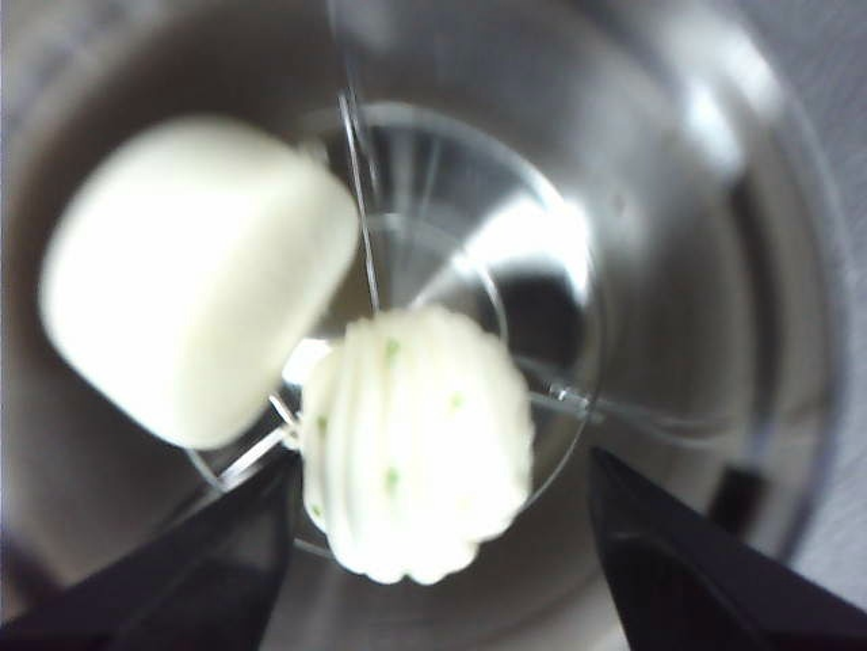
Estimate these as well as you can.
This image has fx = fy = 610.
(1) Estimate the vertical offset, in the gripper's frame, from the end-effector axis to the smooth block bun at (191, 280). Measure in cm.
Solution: up: 4.1 cm
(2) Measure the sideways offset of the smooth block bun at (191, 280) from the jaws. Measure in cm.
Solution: left: 4.4 cm
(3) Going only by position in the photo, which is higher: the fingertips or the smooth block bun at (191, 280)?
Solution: the smooth block bun at (191, 280)
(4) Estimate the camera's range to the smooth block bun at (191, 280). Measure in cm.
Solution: ~10.5 cm
